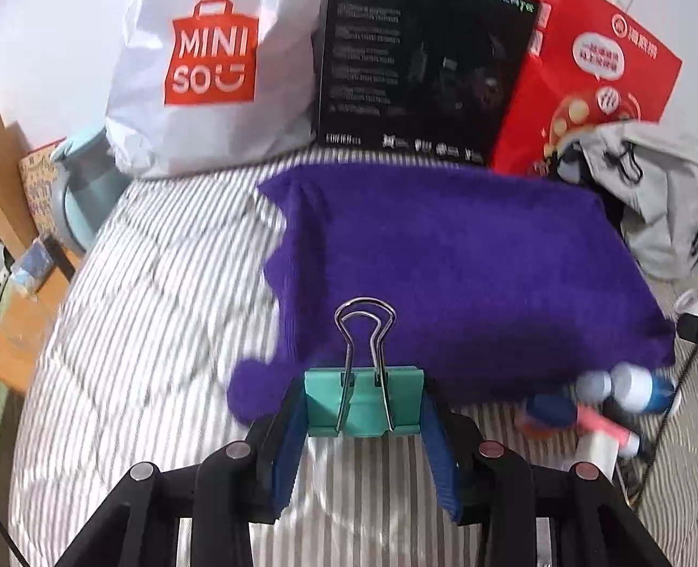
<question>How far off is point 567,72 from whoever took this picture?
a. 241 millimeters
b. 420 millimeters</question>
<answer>a</answer>
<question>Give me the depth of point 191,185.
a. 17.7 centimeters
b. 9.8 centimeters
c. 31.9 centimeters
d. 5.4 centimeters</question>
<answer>c</answer>
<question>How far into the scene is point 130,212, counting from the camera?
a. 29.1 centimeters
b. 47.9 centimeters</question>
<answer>a</answer>
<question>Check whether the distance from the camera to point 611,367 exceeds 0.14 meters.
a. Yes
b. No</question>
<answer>a</answer>
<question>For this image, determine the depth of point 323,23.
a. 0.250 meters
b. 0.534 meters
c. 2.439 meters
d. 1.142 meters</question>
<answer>a</answer>
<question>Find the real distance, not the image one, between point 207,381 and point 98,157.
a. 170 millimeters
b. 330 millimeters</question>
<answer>b</answer>
